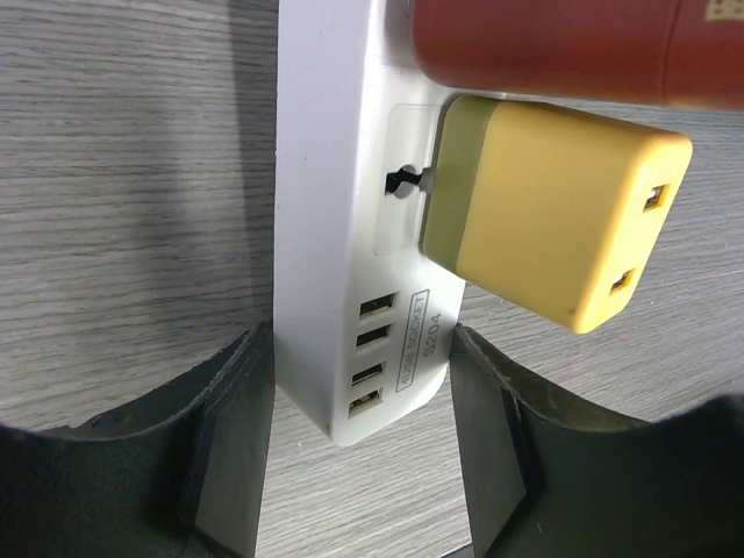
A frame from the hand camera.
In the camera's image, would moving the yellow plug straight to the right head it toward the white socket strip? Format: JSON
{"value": "no"}

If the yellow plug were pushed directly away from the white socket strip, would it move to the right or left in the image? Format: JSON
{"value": "right"}

